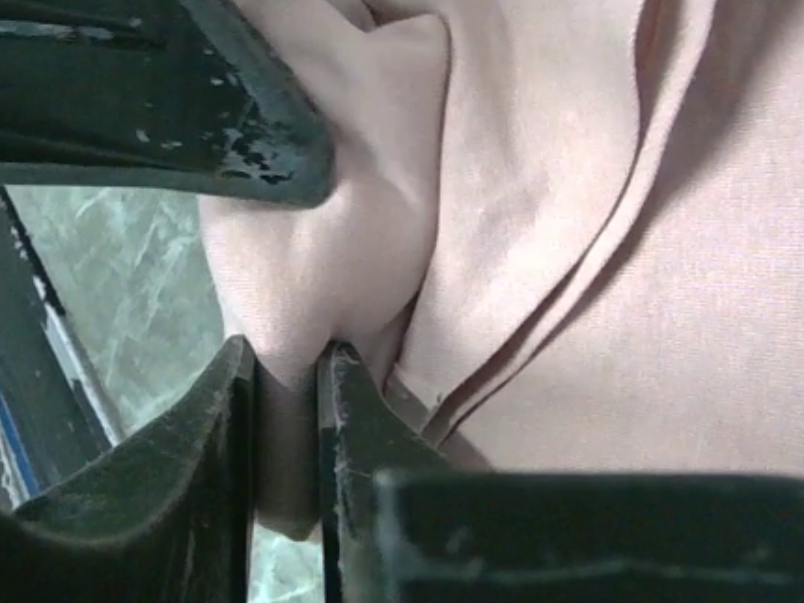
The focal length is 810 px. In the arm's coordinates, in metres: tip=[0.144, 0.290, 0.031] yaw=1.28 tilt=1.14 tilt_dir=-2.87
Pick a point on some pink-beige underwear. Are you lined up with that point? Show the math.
Pink-beige underwear: at (739, 187)
Where the gripper would land if lowered vertically: (376, 352)
Gap right in the image: about 0.070 m
Gap up in the image: about 0.027 m
Image right, in the arm's axes = (cos(yaw), sin(yaw)) = (cos(1.28), sin(1.28)) = (0.287, 0.958)
Image up, in the arm's axes = (-sin(yaw), cos(yaw)) = (-0.958, 0.287)
Move = gap right * image right + gap up * image up = 0.070 * (0.287, 0.958) + 0.027 * (-0.958, 0.287) = (-0.006, 0.075) m
New position = tip + move = (0.144, 0.290) + (-0.006, 0.075) = (0.138, 0.365) m
Distance to move = sqrt((-0.006)^2 + 0.075^2) = 0.075 m
Lined up (within 0.02 m)? 0.075 >= 0.02, so no
